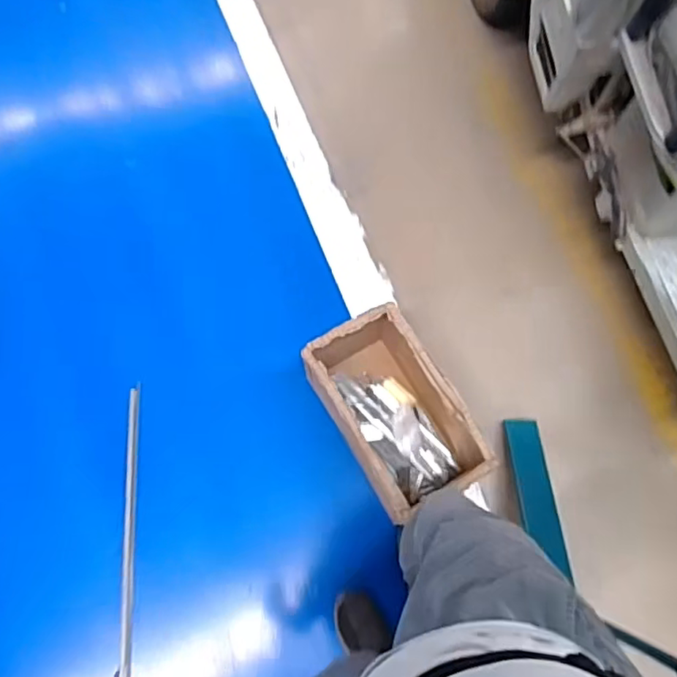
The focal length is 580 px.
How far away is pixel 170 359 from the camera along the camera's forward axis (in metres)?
2.140

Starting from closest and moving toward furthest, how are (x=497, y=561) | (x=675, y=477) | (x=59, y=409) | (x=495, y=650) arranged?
(x=495, y=650)
(x=497, y=561)
(x=675, y=477)
(x=59, y=409)

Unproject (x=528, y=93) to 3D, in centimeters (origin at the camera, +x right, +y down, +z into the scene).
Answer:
(50.9, -65.6, 156.9)

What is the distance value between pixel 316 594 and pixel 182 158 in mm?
1566

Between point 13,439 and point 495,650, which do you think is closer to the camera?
point 495,650

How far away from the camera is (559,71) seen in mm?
1258

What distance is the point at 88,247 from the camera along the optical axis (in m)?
1.976

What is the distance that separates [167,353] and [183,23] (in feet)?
3.618

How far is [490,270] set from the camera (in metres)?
1.628

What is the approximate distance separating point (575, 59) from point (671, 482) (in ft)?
3.474

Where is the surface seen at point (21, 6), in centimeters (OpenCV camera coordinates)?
(-101.5, -106.2, 187.2)

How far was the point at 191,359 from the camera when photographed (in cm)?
215.7

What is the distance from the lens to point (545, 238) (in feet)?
5.195

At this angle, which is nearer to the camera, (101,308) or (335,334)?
(335,334)

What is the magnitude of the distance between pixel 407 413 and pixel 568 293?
56.6 cm

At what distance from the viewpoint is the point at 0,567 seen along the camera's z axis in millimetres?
1920

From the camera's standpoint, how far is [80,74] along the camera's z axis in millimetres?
1838

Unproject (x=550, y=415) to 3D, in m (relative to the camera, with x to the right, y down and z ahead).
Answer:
(0.596, 0.217, 1.646)

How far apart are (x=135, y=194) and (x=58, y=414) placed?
79.0 centimetres

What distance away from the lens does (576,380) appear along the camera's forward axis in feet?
5.274

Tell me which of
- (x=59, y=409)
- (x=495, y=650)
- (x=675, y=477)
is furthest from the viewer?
(x=59, y=409)

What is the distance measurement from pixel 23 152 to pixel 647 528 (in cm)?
212.3

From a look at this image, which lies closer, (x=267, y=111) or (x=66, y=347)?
(x=267, y=111)
